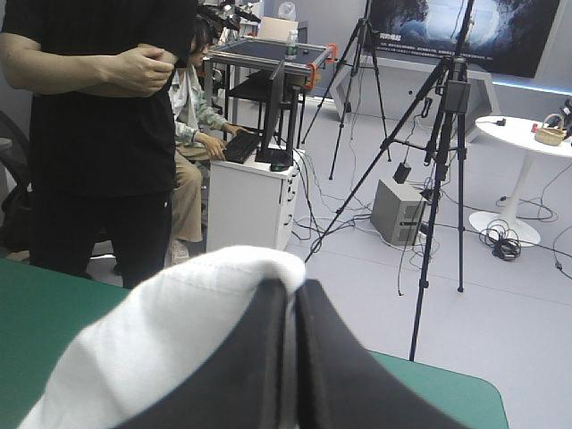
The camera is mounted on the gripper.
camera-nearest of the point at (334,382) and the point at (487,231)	The point at (334,382).
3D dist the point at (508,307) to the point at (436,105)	4.1 ft.
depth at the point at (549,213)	11.5 ft.
